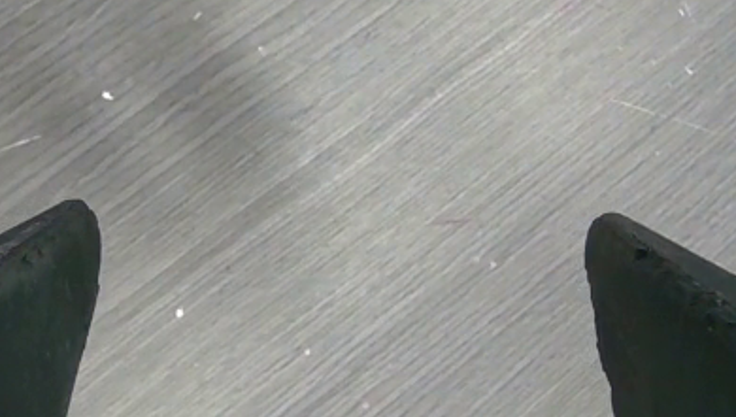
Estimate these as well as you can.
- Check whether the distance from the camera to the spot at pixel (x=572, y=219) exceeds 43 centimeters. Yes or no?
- no
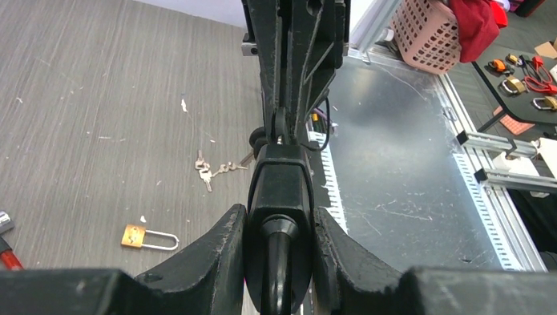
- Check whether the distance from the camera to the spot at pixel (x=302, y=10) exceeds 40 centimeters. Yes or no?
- no
